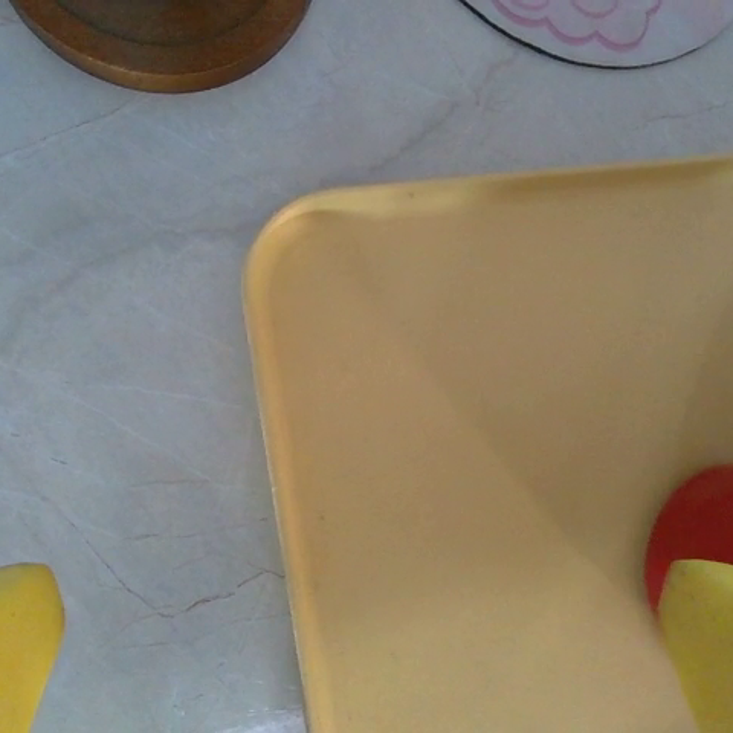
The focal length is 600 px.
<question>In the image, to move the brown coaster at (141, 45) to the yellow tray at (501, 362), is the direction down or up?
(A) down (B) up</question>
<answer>(A)</answer>
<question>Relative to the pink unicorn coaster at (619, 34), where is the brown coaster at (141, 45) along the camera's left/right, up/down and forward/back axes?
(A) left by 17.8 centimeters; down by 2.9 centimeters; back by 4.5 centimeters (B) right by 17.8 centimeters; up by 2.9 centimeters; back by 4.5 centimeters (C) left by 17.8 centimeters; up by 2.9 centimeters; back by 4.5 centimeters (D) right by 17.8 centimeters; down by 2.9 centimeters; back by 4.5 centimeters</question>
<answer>(A)</answer>
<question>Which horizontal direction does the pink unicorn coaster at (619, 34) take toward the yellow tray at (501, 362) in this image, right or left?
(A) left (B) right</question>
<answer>(A)</answer>
